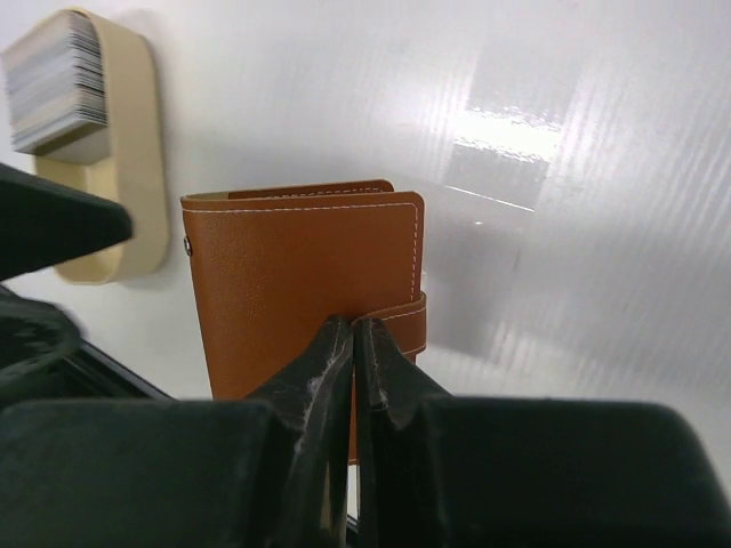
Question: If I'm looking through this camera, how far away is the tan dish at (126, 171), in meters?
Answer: 0.299

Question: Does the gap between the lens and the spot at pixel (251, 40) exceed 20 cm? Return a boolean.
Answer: True

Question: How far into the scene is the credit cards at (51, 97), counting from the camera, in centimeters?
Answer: 29.1

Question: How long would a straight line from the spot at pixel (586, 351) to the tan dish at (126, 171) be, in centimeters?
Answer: 29.8

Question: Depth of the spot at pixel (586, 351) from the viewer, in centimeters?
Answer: 21.4

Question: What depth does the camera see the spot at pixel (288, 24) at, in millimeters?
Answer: 270

